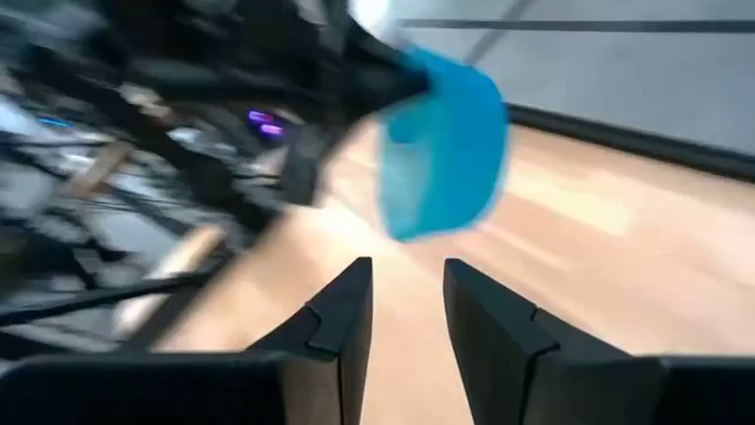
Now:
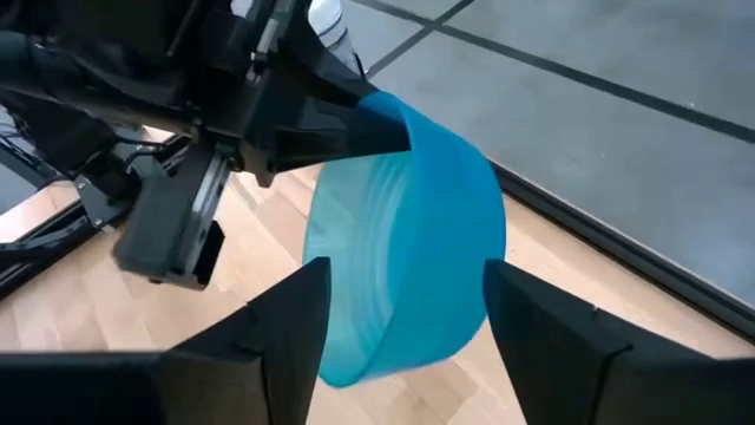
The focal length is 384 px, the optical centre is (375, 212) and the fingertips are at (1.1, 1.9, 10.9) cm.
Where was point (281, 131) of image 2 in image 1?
[352, 92]
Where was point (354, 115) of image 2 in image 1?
[396, 74]
